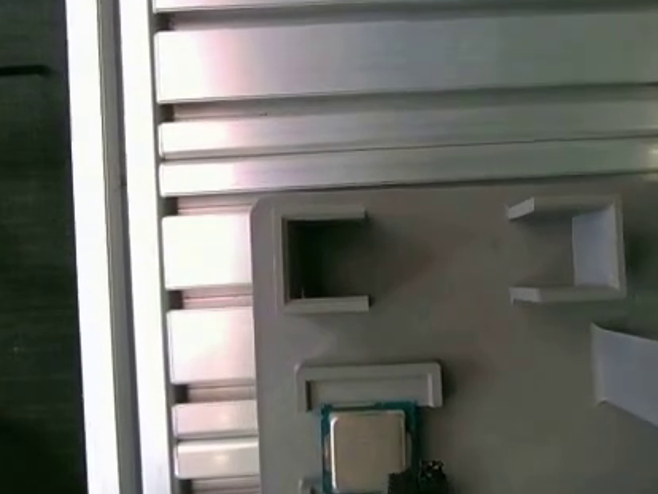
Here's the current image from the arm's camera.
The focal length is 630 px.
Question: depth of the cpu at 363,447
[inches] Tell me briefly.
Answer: The cpu at 363,447 sits about 9.7 inches away.

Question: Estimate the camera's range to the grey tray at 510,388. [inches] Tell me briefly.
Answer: 10.2 inches from the camera.

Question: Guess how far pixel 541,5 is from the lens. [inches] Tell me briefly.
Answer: I'd say 10.7 inches.

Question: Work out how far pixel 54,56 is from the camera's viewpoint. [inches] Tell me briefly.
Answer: Its depth is about 45.8 inches.

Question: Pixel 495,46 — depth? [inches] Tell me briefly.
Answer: Estimated at 10.6 inches.

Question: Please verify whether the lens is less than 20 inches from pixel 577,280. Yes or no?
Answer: yes

